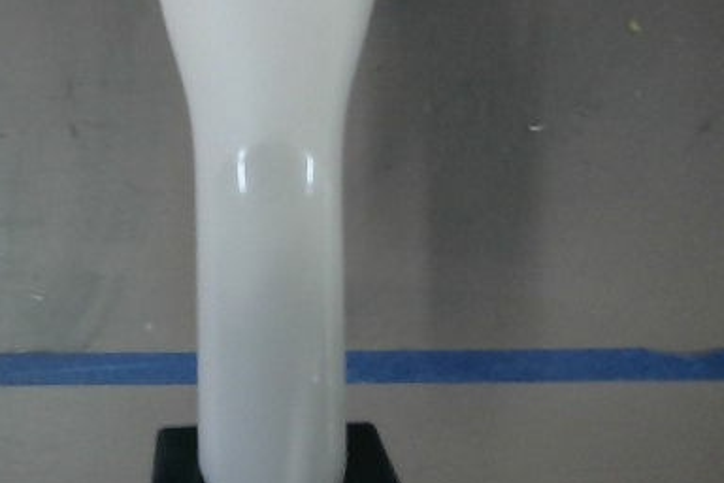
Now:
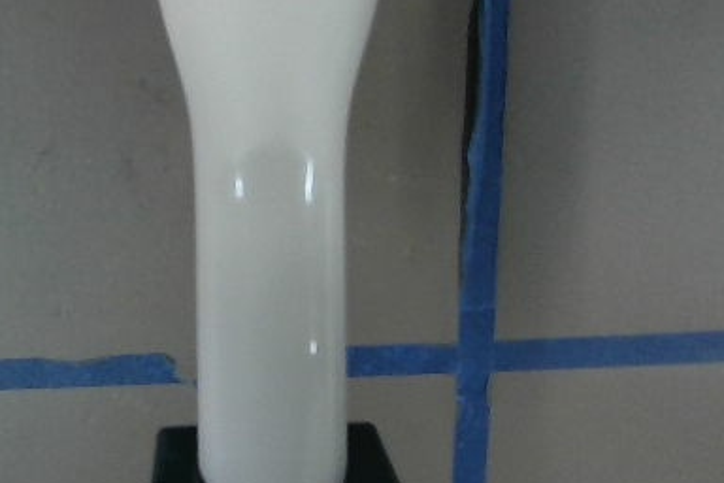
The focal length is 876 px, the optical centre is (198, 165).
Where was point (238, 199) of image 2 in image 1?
moved
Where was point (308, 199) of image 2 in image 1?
moved
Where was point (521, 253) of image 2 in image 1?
out of view
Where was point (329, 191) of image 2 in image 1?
moved
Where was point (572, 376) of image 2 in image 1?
out of view
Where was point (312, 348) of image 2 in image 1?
moved
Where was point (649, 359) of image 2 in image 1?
out of view
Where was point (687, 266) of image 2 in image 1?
out of view
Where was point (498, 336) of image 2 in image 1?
out of view
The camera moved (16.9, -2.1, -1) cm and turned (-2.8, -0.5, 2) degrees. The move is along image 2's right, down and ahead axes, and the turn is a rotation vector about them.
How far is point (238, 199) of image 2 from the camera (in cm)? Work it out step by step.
In image 1: it moved, so can't triangulate
Depth ≈ 12.8 cm
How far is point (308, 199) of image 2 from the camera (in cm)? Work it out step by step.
In image 1: it moved, so can't triangulate
Depth ≈ 12.8 cm
